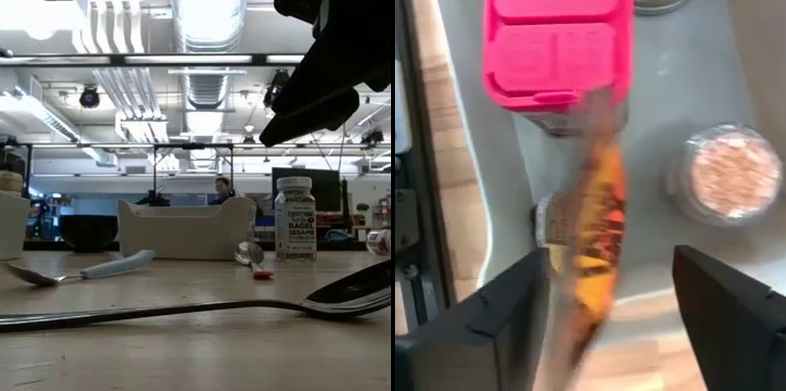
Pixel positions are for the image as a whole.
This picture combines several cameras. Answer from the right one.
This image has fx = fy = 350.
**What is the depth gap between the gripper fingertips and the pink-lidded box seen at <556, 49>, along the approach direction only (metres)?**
0.019 metres

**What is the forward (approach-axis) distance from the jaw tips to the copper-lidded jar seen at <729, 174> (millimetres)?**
23 millimetres

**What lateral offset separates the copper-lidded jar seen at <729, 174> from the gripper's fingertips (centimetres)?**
4.3 centimetres to the right

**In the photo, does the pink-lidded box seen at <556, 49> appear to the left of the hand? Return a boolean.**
true

